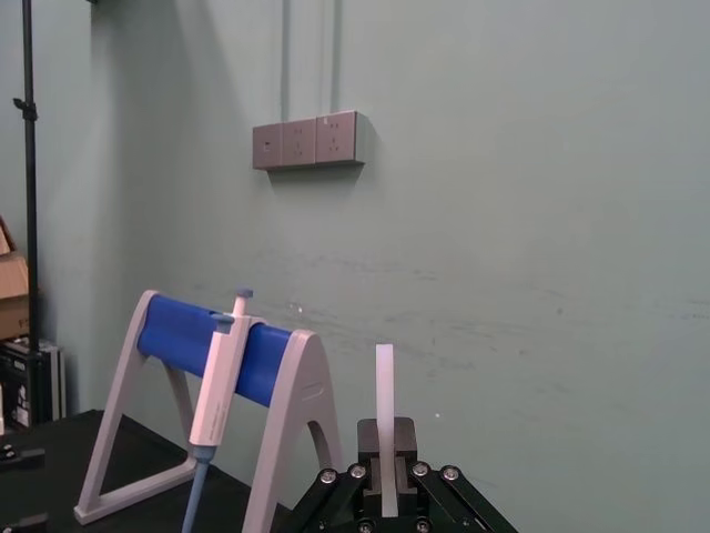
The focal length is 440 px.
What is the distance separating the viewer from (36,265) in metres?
1.043

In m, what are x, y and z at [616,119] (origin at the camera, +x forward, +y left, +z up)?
(0.574, -0.341, 0.204)

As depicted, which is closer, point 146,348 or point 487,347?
point 146,348

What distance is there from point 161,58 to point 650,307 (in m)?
1.233

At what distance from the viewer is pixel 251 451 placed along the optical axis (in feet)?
3.304

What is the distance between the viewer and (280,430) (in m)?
0.365

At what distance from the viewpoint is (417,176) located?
739mm

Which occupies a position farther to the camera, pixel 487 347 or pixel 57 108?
pixel 57 108

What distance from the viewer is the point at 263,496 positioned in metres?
0.359

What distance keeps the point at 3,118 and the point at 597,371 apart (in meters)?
2.334

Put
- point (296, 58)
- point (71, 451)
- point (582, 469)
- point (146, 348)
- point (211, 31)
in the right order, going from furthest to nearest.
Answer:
point (211, 31) > point (296, 58) > point (71, 451) > point (582, 469) > point (146, 348)

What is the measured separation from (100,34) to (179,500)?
1.380m

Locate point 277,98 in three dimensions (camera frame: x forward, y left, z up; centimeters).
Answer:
(91.2, 17.0, 36.7)

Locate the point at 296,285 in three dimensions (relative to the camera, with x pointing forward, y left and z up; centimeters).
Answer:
(90.8, 13.0, -2.6)

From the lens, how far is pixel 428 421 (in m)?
0.751

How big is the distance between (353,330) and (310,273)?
0.488 feet

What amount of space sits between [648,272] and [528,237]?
158 mm

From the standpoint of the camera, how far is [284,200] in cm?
91.4

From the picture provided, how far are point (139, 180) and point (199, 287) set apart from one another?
395 millimetres

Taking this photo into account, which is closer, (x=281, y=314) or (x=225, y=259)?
(x=281, y=314)

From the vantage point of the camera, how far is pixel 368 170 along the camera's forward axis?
2.604 ft

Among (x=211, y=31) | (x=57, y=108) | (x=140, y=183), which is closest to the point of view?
(x=211, y=31)

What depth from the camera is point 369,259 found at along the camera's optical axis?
801mm
